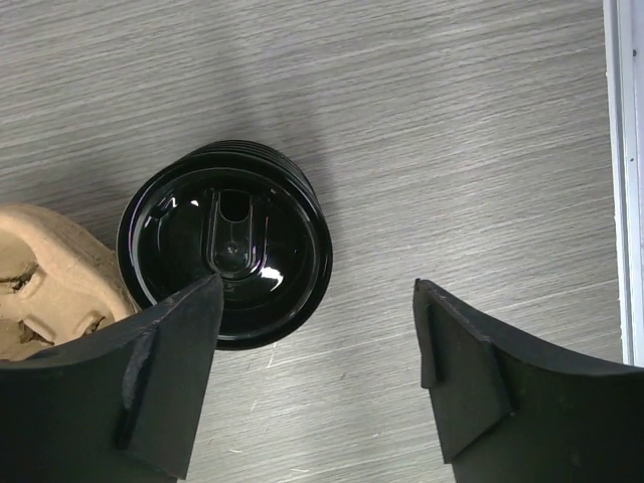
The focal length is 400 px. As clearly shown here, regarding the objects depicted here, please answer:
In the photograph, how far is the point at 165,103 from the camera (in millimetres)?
226

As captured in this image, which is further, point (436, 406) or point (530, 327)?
point (530, 327)

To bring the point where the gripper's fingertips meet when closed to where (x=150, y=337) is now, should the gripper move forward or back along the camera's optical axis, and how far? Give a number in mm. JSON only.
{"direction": "back", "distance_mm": 61}

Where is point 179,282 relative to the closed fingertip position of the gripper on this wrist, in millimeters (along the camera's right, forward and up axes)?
(-63, 30, -1)

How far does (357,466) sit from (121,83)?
294 millimetres

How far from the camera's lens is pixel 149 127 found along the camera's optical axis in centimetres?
22.8

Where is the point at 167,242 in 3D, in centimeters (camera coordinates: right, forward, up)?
(-6.9, 17.4, 0.0)

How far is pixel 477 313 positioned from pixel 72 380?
93 millimetres

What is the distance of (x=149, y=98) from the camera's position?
0.737 feet

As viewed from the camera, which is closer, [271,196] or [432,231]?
[271,196]

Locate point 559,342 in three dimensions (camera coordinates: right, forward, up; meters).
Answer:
(0.164, 0.271, -0.070)

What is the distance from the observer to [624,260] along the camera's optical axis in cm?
26.1

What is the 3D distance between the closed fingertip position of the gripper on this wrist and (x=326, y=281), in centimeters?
2.7

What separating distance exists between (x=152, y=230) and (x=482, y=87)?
0.201 m

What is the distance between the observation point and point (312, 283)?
0.175 meters

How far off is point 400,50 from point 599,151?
0.463 feet

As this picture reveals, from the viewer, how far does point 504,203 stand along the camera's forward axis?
24.9cm

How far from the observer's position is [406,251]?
251mm

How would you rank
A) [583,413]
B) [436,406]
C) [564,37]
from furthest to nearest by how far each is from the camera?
[564,37] → [436,406] → [583,413]

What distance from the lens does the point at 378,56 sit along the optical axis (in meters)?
0.228

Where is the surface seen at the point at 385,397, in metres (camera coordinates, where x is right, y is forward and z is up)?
(0.043, 0.271, -0.108)

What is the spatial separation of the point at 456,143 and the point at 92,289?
0.698 ft

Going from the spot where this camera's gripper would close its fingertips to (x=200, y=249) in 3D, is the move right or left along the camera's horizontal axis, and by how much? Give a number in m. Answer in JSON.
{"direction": "left", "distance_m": 0.053}

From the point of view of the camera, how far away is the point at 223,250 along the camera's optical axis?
177mm

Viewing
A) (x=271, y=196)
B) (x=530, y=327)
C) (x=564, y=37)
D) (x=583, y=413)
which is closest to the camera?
(x=583, y=413)

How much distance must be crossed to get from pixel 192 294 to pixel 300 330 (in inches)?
5.71
